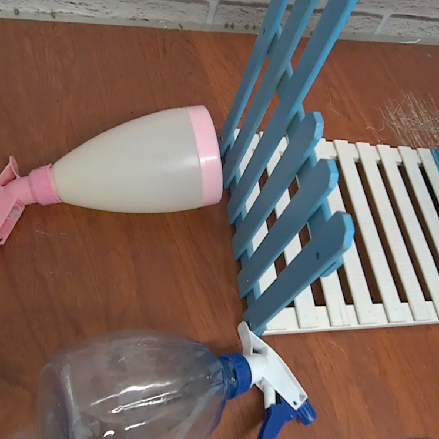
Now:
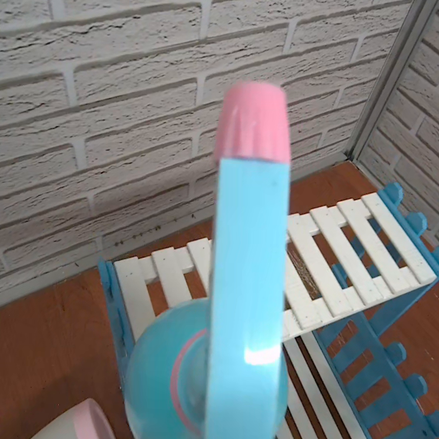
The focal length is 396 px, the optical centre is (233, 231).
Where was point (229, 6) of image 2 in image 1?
out of view
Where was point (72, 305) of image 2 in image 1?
[175, 52]
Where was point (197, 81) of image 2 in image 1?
out of view
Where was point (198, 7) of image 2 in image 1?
out of view
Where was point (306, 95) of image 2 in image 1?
out of view
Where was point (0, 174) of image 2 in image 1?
out of view
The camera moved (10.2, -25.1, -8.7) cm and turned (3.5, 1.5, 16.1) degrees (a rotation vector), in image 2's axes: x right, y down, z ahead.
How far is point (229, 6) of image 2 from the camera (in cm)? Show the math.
Match in image 1: out of view, so can't triangulate
Estimated depth: about 48.5 cm
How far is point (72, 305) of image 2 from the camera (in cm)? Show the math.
Match in image 1: (175, 52)
Lens distortion: small, but non-square pixels can throw off triangulation
Estimated depth: about 58.8 cm
